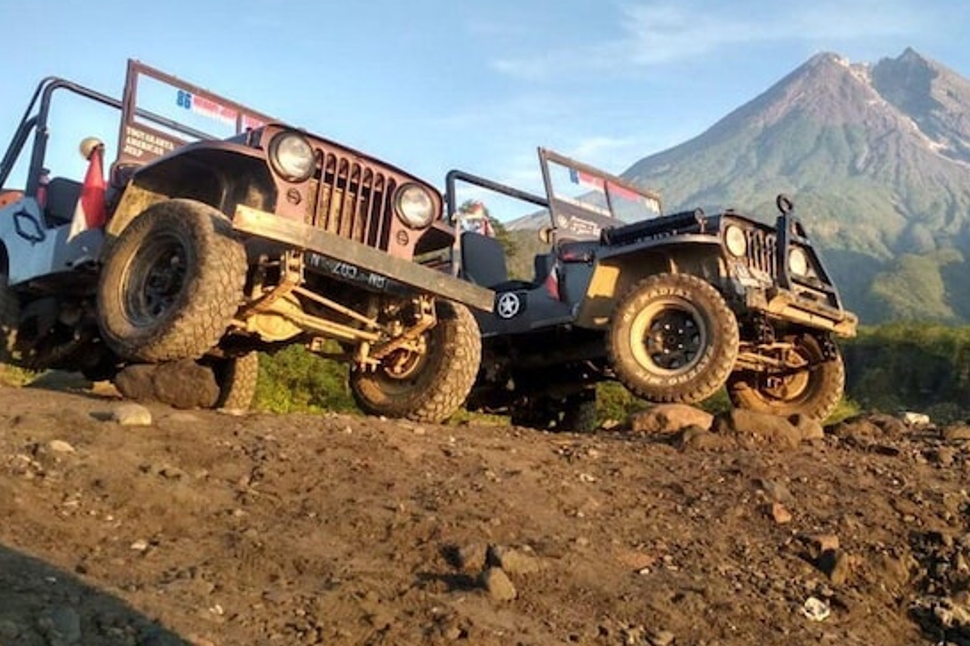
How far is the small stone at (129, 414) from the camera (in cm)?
469.5
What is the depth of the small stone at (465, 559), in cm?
356.1
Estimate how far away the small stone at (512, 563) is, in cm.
352.3
